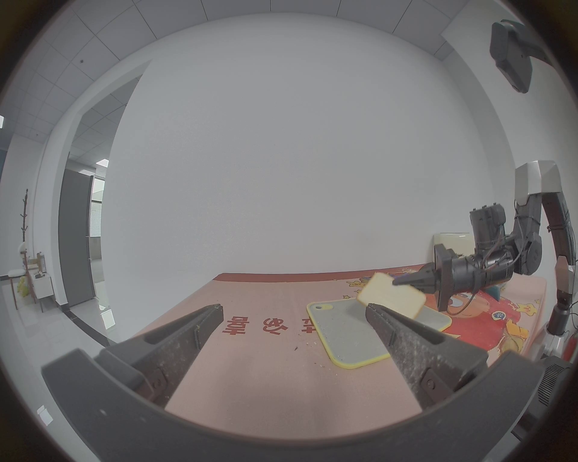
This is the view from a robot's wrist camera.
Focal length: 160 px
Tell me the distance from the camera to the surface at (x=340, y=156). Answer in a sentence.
Its depth is about 64.6 centimeters.

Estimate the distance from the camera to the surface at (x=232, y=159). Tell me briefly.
62.1 centimeters, roughly.

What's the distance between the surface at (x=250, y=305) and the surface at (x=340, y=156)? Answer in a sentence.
It's about 67.3 centimeters.

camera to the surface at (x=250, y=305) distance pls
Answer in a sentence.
It's roughly 34.0 centimeters from the lens.

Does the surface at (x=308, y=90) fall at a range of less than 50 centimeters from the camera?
nope

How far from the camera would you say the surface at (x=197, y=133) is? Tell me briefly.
Maybe 59.1 centimeters.

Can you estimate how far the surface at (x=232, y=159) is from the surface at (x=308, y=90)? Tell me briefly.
52.3 centimeters or so.

